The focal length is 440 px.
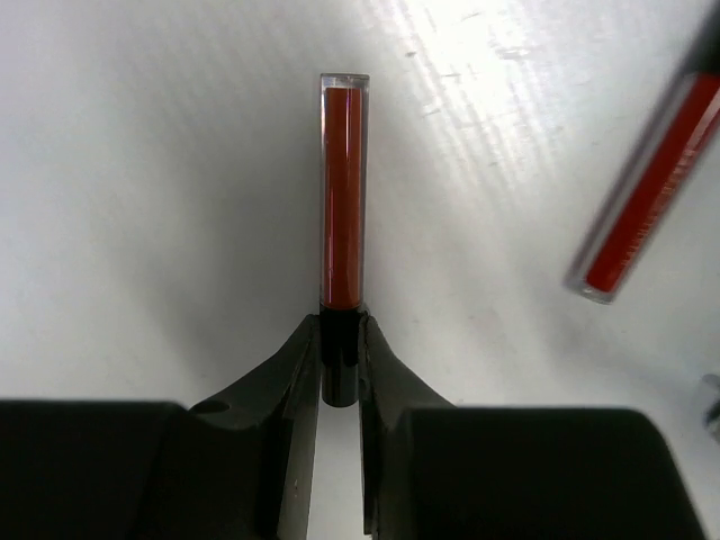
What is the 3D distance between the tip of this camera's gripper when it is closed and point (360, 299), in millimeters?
16

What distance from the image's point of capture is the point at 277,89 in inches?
4.74

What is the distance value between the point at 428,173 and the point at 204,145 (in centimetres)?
6.5

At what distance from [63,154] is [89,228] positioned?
23 millimetres

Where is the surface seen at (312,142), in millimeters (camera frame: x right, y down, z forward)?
(-14, -38, 126)

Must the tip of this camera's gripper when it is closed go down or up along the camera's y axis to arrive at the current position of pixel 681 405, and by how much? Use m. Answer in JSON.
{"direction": "down", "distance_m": 0.032}

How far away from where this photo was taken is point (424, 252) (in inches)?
5.48

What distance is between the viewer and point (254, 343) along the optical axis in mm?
154

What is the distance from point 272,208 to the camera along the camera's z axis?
134mm

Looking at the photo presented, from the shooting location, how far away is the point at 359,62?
0.385 ft

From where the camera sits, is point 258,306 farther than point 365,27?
Yes

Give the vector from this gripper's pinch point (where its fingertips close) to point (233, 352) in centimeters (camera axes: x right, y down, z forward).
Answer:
(-3.8, 1.0, 0.6)

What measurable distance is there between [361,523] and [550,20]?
0.197 m

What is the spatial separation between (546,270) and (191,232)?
0.371ft

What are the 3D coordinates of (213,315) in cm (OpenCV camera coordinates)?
(-5.0, 1.3, 14.9)

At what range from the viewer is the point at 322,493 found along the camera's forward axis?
184 millimetres

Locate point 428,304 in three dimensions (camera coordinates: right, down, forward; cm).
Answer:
(2.2, 0.9, 14.7)

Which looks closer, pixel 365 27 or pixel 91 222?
pixel 365 27

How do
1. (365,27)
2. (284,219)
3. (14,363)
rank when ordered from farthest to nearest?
(14,363)
(284,219)
(365,27)

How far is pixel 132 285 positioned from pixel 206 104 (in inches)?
2.54

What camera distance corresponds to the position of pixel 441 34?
0.114 meters

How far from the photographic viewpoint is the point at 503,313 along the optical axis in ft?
0.485

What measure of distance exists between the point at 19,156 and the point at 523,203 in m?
0.150

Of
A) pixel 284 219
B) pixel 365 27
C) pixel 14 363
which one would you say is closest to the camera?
pixel 365 27

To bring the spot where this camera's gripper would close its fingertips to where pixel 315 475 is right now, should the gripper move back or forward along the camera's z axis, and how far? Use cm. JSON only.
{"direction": "forward", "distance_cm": 3.0}

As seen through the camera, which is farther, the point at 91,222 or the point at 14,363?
the point at 14,363

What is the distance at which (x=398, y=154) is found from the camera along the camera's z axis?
12.7 centimetres
